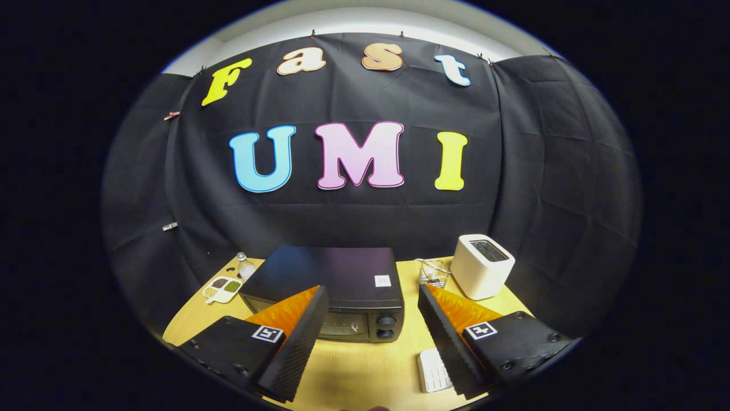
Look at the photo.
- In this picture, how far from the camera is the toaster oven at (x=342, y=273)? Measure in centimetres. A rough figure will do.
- 36 centimetres
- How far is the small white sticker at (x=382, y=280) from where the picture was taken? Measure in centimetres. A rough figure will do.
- 33 centimetres
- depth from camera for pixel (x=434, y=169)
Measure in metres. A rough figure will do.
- 0.81 metres
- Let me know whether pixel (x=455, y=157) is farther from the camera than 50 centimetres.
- yes
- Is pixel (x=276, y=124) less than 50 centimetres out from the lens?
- no
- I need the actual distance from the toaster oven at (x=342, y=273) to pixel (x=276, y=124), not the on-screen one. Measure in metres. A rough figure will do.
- 0.76 metres
